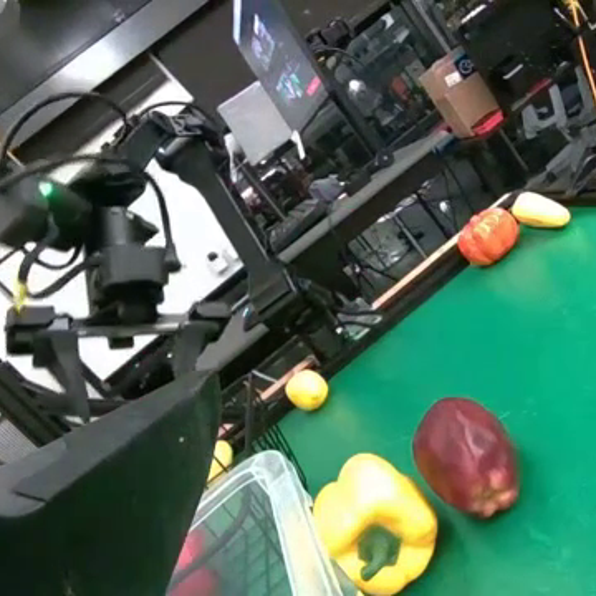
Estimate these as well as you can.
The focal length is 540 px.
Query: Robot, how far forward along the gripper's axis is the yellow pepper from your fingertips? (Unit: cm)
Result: 16.1cm
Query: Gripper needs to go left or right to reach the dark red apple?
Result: right
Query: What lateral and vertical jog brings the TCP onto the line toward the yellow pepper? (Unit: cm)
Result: left: 1.1cm, down: 18.1cm
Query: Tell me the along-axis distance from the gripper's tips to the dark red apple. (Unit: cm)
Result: 17.7cm
